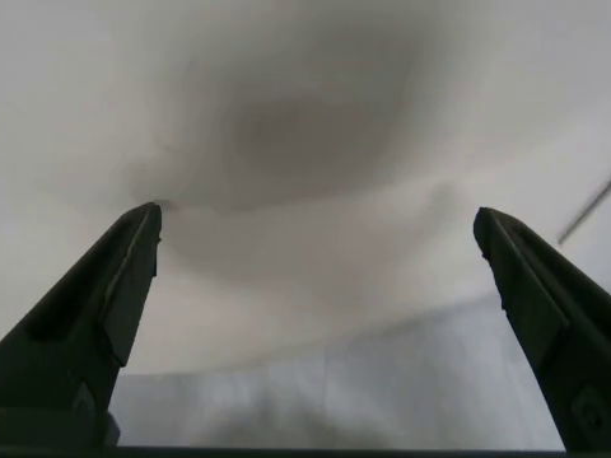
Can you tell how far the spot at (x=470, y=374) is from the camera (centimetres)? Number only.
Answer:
63.7
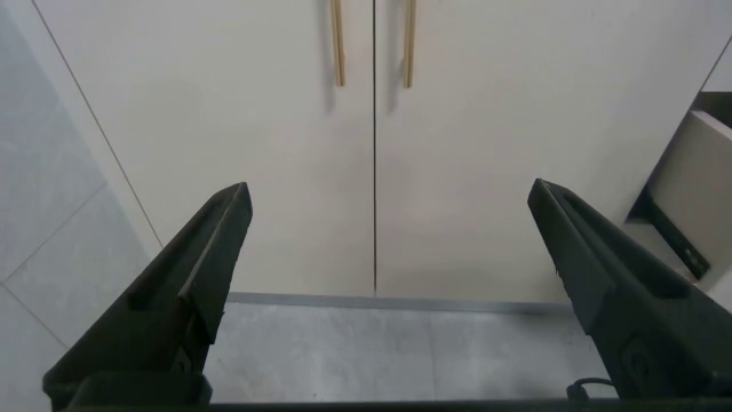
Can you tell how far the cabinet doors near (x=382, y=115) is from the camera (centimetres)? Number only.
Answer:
48.7
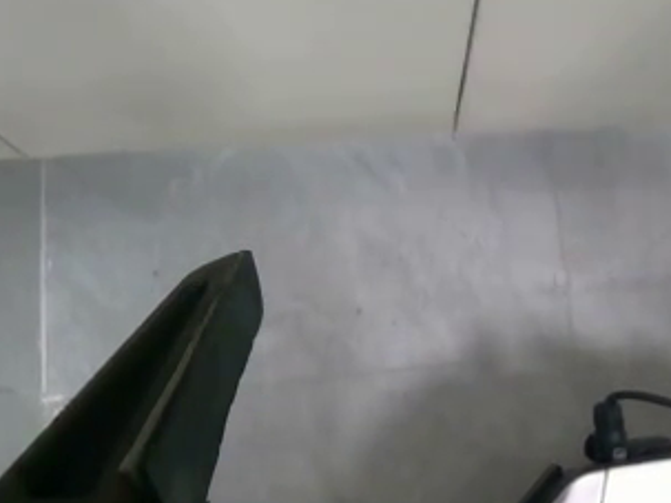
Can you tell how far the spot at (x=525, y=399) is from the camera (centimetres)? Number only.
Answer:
75.4
